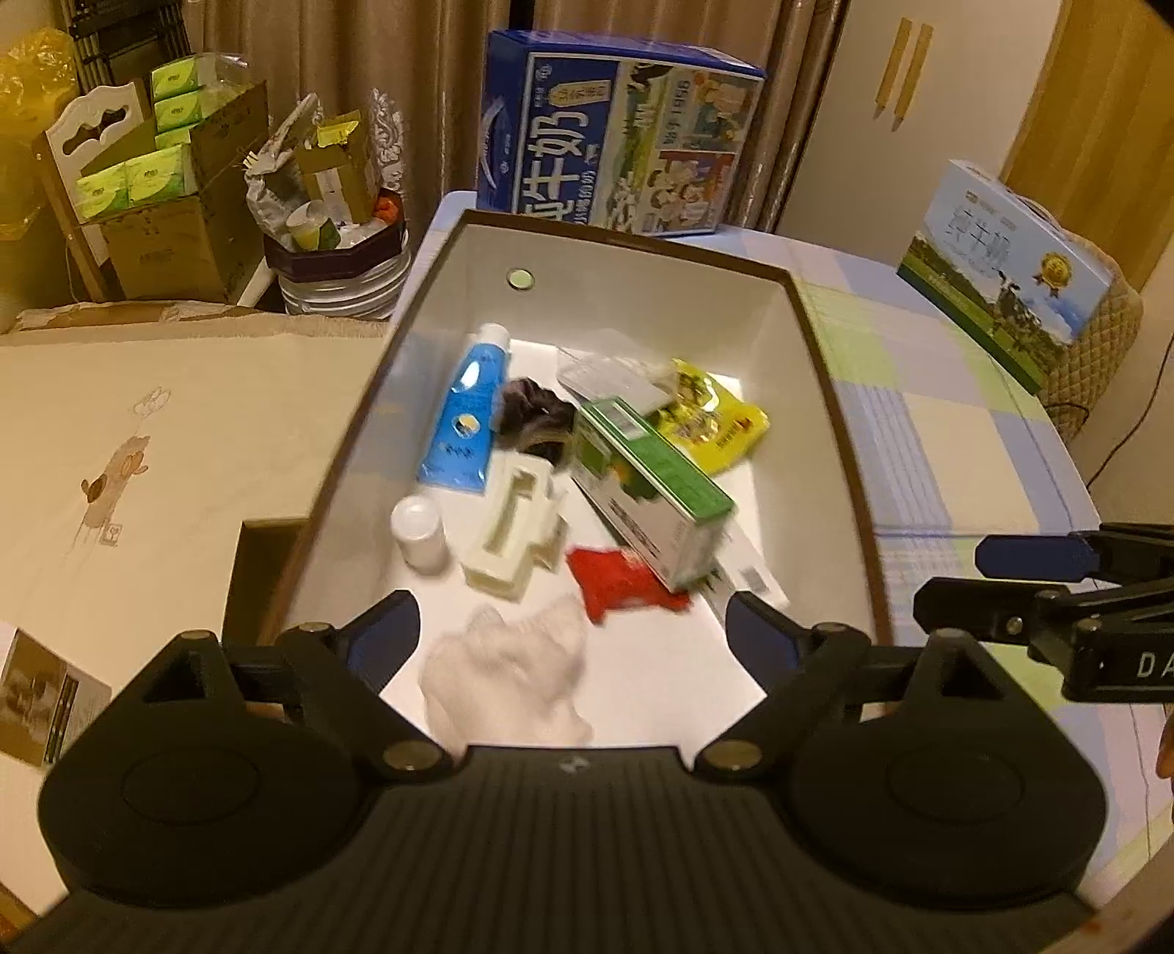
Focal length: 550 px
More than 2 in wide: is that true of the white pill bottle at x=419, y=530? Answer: No.
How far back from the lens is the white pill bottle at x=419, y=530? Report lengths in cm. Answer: Approx. 27.5 cm.
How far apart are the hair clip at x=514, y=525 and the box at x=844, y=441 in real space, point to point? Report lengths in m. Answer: Approx. 0.190 m.
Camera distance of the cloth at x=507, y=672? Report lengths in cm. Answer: Approx. 22.9 cm.
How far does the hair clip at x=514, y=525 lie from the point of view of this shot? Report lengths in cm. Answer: Approx. 31.1 cm.
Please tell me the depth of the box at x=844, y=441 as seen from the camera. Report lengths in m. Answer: Approx. 0.266 m.
